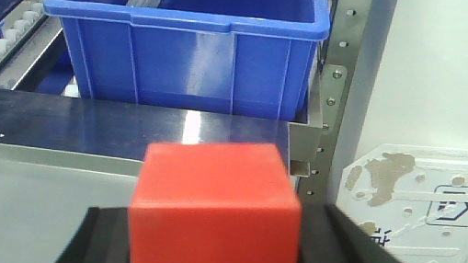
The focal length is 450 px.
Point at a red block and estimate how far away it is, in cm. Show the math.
Pixel: (215, 207)
Endpoints: (131, 243), (297, 243)
Apparent size = 297 - 131 = 166 px
Actual size: about 3.1 cm
Depth = focal length * actual size / apparent size = 450 * 3.1 / 166 = 8.4 cm
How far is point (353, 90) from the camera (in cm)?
86.3
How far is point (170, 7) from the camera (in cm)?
90.5
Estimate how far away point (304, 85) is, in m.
0.613
